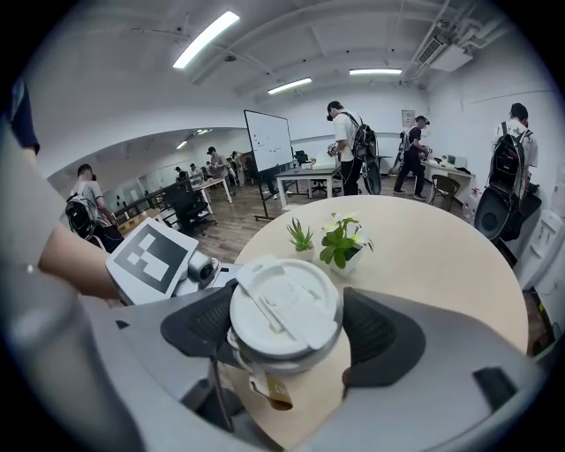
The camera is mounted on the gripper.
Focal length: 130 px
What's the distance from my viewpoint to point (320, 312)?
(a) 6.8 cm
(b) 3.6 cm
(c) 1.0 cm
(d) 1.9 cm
a
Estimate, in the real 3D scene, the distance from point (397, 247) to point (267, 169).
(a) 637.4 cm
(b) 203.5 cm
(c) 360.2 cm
b
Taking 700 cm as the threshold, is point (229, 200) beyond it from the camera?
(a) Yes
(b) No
b
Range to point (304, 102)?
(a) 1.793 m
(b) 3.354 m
b
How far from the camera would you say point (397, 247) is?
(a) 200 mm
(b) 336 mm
b
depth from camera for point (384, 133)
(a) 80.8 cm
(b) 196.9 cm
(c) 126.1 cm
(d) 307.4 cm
d
